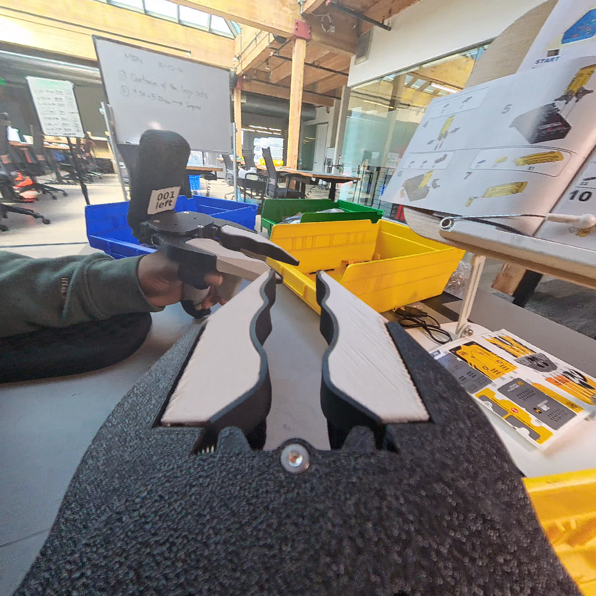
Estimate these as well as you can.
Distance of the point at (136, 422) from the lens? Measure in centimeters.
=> I'd say 6.2 cm.
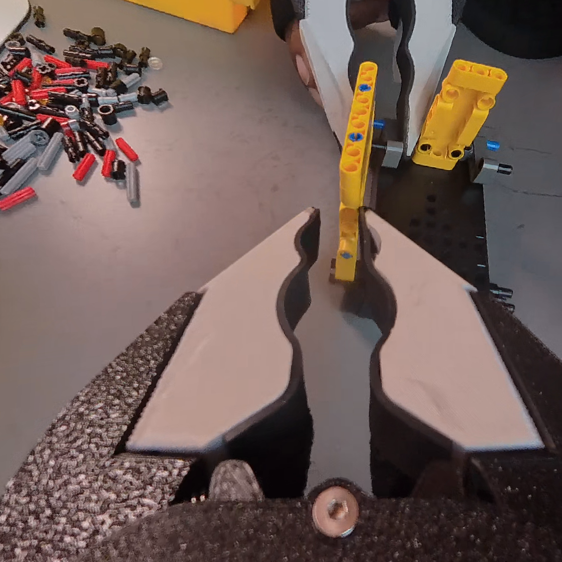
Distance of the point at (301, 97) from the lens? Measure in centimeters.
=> I'd say 25.4 cm.
